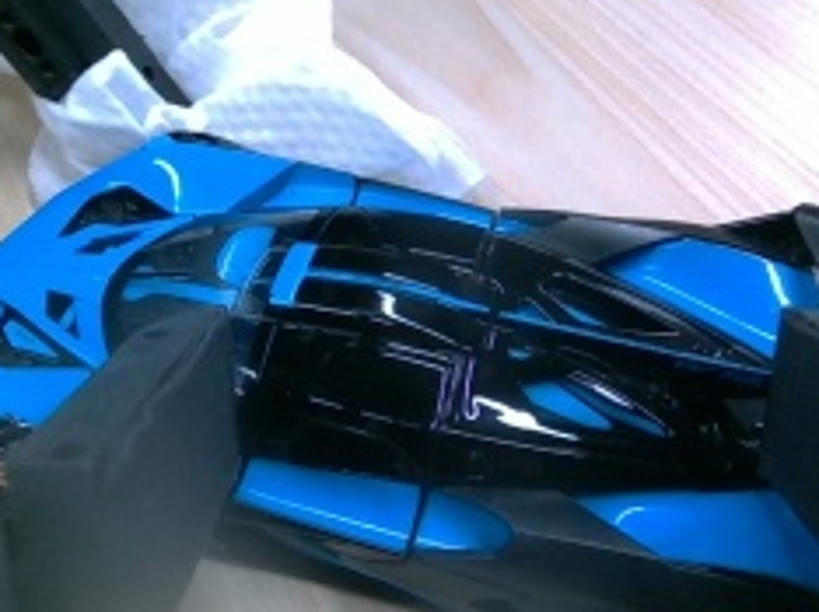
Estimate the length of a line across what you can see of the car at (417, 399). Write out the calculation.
Physical size: about 5.9 cm
Edge pixels: (396, 585), (441, 199)
Size in pixels = sqrt((441 - 396)^2 + (585 - 199)^2) = 389 px
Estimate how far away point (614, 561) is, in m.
0.094
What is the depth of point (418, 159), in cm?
14.1
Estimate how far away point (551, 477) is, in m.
0.098
